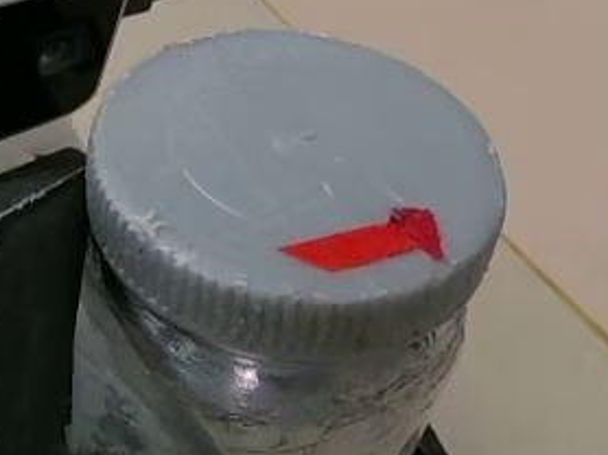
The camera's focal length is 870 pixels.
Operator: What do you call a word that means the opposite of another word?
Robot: An antonym
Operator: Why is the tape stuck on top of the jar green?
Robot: The tape on top of the jar isn't green; it's red.
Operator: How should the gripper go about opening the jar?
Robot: Hold the body of the jar steady, grip the ridged edge of the cap, and turn it counterclockwise.
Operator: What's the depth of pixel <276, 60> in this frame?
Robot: About 10.8 centimetres
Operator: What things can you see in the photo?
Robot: There's a clear jar with a grey ridged cap, a piece of red tape on the cap, black parts at the left edge, and a pale surface with a thin yellowish line.
